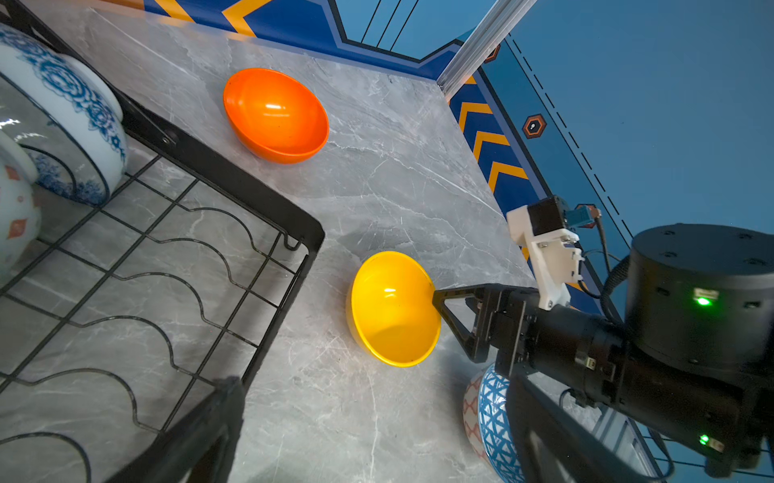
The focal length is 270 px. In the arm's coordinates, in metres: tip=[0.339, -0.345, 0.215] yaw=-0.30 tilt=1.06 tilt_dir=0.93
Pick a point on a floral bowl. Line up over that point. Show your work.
Floral bowl: at (63, 95)
Going straight down, the gripper lands at: (261, 396)
Gap right in the image ≈ -0.159 m
Gap up in the image ≈ 0.146 m
Image right, in the arm's axes = (cos(yaw), sin(yaw)) = (cos(-0.30), sin(-0.30)) = (0.955, -0.296)
Image up, in the arm's axes = (-sin(yaw), cos(yaw)) = (0.296, 0.955)
Move = gap right × image right + gap up × image up = -0.159 × (0.955, -0.296) + 0.146 × (0.296, 0.955) = (-0.109, 0.186) m
Goal = tip + move = (0.339, -0.345) + (-0.109, 0.186) = (0.230, -0.159) m
Distance to move = √((-0.109)² + 0.186²) = 0.216 m
Lined up before moving (within 0.02 m)? 0.216 ≥ 0.02, so no
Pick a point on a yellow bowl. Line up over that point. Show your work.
Yellow bowl: at (392, 308)
Going straight down, the gripper lands at: (261, 396)
Gap right in the image ≈ 0.124 m
Gap up in the image ≈ 0.083 m
Image right, in the arm's axes = (cos(yaw), sin(yaw)) = (cos(-0.30), sin(-0.30)) = (0.955, -0.296)
Image up, in the arm's axes = (-sin(yaw), cos(yaw)) = (0.296, 0.955)
Move = gap right × image right + gap up × image up = 0.124 × (0.955, -0.296) + 0.083 × (0.296, 0.955) = (0.143, 0.043) m
Goal = tip + move = (0.339, -0.345) + (0.143, 0.043) = (0.482, -0.302) m
Distance to move = √(0.143² + 0.043²) = 0.149 m
Lined up before moving (within 0.02 m)? 0.149 ≥ 0.02, so no
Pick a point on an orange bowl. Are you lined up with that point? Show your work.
Orange bowl: at (275, 115)
Going straight down, the gripper lands at: (261, 396)
Gap right in the image ≈ -0.044 m (as if seen from straight overhead; perspective puts the point's pixel right of the landing spot)
Gap up in the image ≈ 0.282 m
Image right, in the arm's axes = (cos(yaw), sin(yaw)) = (cos(-0.30), sin(-0.30)) = (0.955, -0.296)
Image up, in the arm's axes = (-sin(yaw), cos(yaw)) = (0.296, 0.955)
Move = gap right × image right + gap up × image up = -0.044 × (0.955, -0.296) + 0.282 × (0.296, 0.955) = (0.041, 0.282) m
Goal = tip + move = (0.339, -0.345) + (0.041, 0.282) = (0.380, -0.063) m
Distance to move = √(0.041² + 0.282²) = 0.285 m
Lined up (within 0.02 m)? 0.285 ≥ 0.02, so no
